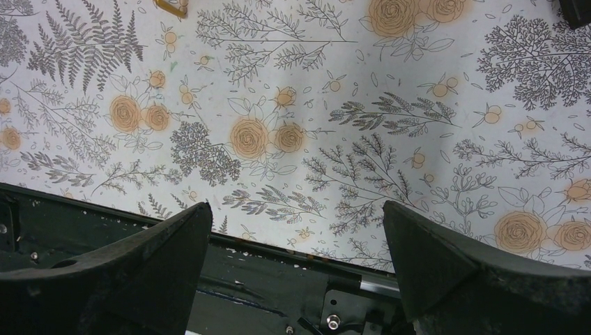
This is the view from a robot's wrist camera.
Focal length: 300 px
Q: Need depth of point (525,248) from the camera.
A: 0.261 metres
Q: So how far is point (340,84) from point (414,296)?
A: 0.203 metres
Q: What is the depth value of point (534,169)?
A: 0.248 metres
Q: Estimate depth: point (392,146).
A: 0.271 metres
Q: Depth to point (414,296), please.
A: 0.111 metres
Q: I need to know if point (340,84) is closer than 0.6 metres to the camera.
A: yes
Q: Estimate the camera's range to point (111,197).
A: 0.354 metres
